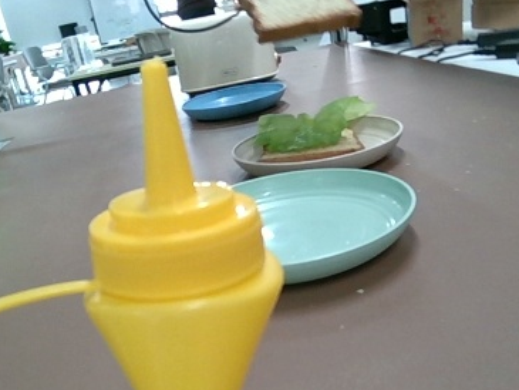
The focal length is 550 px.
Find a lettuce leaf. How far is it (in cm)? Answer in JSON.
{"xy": [280, 133], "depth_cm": 63.7}
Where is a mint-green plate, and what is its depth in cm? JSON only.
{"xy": [334, 218], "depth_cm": 46.4}
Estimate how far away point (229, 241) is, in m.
0.108
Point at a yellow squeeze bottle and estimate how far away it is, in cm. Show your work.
Location: (182, 293)
Edges: (111, 348), (281, 286)
Size in pixels = √((281 - 111)² + (348 - 286)²) = 181 px
True size ≈ 3.7 cm
Depth = focal length · true size / size in pixels = 550 · 3.7 / 181 = 11.2 cm
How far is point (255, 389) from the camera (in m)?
0.292
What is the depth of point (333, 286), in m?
0.373
